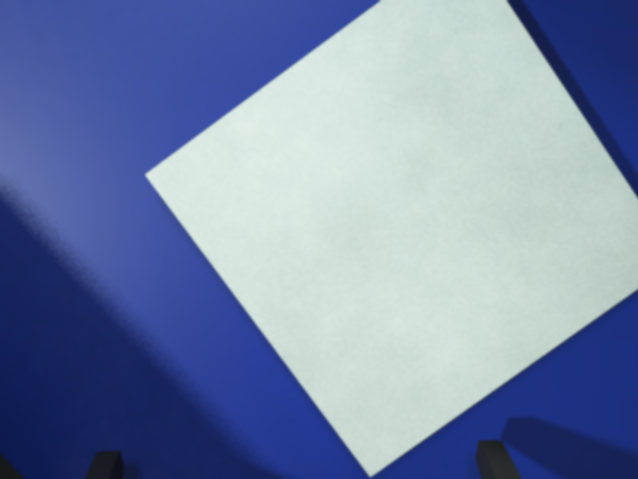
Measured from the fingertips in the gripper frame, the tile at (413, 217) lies 2.5cm to the right, 4.7cm up and 2.2cm forward.
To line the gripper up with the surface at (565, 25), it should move 6.1cm to the right and 8.2cm up.
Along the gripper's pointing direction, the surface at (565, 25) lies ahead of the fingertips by 4.7cm.
